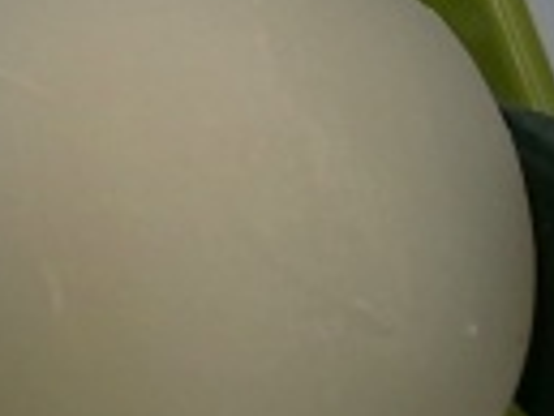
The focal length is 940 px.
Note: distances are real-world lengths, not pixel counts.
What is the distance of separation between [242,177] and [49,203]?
1.5 cm

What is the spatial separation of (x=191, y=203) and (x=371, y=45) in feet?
0.064

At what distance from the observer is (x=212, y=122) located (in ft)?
0.240

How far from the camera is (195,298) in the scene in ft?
0.246

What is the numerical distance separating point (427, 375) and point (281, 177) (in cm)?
2.0

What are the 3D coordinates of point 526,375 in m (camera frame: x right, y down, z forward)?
(0.021, 0.015, 0.094)

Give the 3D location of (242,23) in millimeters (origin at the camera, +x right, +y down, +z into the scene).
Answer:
(-3, -15, 75)

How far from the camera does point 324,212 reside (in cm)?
7.5

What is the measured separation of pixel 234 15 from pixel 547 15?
0.417 ft

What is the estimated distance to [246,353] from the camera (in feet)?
0.250

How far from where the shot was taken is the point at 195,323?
0.075 metres

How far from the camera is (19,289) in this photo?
7.4 centimetres

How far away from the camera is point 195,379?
76 mm

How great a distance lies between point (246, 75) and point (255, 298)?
0.017 metres

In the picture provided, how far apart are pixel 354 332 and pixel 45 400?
25 mm

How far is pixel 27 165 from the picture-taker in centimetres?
7.3

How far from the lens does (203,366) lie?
7.6 centimetres

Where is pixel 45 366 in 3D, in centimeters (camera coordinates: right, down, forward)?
(-1.9, 1.3, 7.5)
